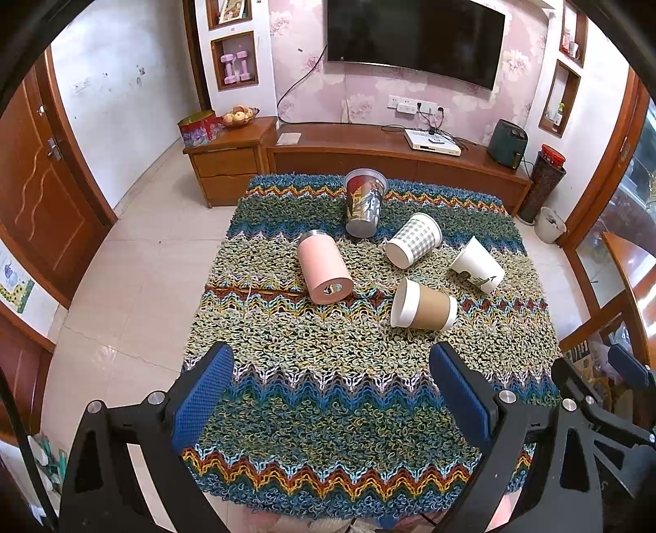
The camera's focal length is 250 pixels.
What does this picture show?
It shows a living room seen from a gripper camera, with several cups and tumblers lying on a shaggy, zigzag-patterned cloth in front of a wooden TV cabinet.
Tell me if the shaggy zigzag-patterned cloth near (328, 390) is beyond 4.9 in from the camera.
Yes
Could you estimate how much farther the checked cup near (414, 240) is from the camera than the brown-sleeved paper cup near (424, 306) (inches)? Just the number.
2.3
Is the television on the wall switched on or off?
The television appears to be off, with a dark screen.
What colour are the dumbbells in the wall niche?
The dumbbells are light purple.
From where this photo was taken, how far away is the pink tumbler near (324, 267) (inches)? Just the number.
13.1
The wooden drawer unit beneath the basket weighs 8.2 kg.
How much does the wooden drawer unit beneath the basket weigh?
8.2 kg
